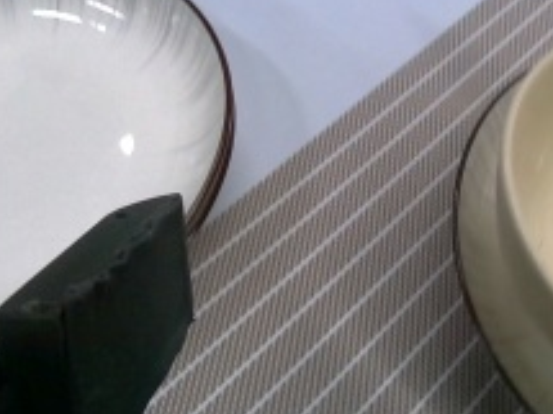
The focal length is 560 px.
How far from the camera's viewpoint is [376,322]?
19.4cm

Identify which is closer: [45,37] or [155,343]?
[155,343]

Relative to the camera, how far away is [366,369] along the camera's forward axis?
0.19 m

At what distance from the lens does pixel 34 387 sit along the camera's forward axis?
2.69 inches

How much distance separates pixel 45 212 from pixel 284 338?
9.9 cm

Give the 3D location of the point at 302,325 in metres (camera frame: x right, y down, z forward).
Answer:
(0.010, 0.041, 0.197)

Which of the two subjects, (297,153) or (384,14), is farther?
(384,14)

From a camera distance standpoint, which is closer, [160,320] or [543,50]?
[160,320]

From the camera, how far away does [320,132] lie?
0.24 metres

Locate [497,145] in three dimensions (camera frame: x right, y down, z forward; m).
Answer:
(0.078, -0.022, 0.187)

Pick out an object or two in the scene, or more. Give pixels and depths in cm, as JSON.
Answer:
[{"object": "striped placemat", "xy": [338, 309], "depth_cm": 19.8}]

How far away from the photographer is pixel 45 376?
0.222ft

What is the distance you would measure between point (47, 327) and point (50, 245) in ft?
0.50

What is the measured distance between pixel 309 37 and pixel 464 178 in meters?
0.12

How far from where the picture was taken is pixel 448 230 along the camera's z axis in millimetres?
209

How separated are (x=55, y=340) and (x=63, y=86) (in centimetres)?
20.0

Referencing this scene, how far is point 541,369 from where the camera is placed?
6.09 inches

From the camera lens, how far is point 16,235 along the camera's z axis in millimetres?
214
